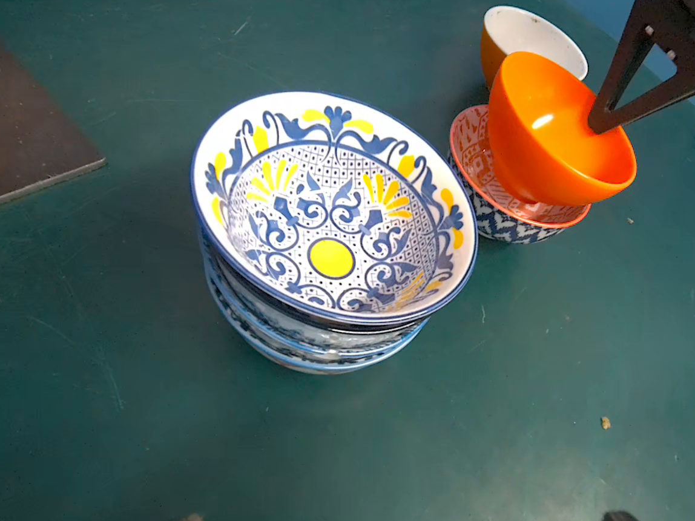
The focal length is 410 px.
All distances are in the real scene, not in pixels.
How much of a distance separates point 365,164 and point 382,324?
0.308 feet

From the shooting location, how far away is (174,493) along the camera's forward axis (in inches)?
7.49

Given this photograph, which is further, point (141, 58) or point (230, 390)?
point (141, 58)

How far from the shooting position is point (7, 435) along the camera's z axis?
0.194 metres

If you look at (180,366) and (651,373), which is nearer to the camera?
(180,366)

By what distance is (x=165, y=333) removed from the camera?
0.228 meters

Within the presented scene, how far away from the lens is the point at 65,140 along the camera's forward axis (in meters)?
0.278

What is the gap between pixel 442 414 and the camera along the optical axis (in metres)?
0.228

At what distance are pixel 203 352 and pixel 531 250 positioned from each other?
0.800ft

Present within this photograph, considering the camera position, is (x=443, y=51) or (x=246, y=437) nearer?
(x=246, y=437)

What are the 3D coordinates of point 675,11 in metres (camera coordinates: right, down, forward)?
(0.195, -0.139, 0.225)

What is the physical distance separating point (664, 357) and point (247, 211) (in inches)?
12.31

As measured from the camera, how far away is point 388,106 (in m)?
0.366

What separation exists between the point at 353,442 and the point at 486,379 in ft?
0.300

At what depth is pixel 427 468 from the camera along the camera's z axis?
21.1 cm

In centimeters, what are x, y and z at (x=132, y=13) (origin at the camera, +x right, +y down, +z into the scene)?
(-16.4, -18.0, 35.9)

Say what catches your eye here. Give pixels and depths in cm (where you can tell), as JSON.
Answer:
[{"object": "green table", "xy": [19, 399], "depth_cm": 20.2}, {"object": "glossy orange bowl", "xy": [547, 147]}, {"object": "cream-white bowl", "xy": [528, 38], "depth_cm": 41.1}, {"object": "orange-white lattice bowl", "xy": [473, 150], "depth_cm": 29.3}]

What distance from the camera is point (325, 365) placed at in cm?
18.0
